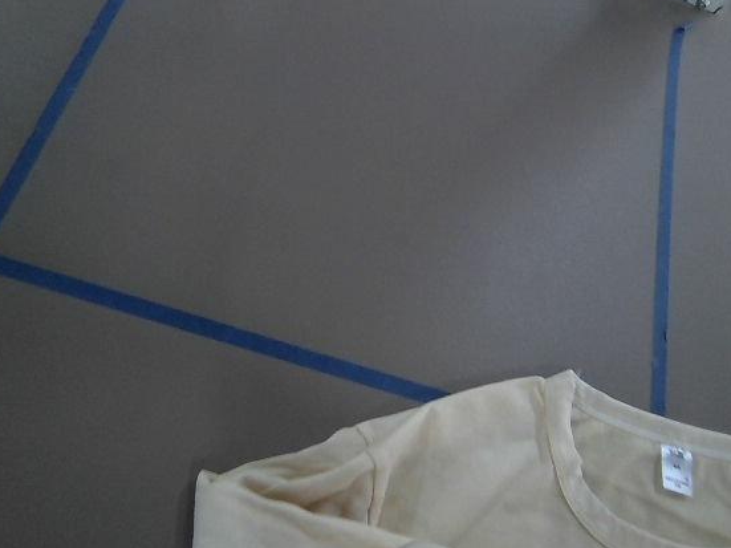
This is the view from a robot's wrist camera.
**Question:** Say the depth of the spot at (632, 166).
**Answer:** Approx. 41.1cm

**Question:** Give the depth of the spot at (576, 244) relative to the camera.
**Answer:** Approx. 38.0cm

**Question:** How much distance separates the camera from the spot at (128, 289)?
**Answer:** Approx. 31.7cm

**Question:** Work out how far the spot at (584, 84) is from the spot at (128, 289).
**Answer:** Approx. 32.9cm

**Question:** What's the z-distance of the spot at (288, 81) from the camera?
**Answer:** Approx. 38.6cm

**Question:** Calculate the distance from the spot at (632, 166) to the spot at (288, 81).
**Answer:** Approx. 23.2cm

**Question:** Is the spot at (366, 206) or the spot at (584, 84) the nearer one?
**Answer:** The spot at (366, 206)

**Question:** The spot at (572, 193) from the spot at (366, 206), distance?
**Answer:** Approx. 13.5cm

